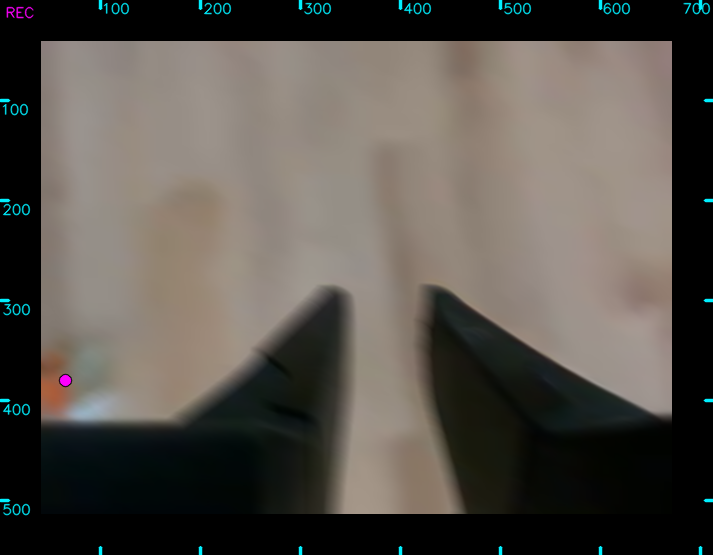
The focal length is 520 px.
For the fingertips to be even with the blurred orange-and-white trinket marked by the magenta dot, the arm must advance twelve centimetres.
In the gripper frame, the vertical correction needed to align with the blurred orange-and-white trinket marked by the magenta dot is eleven centimetres down.
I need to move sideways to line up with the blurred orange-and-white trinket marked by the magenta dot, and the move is sixteen centimetres left.
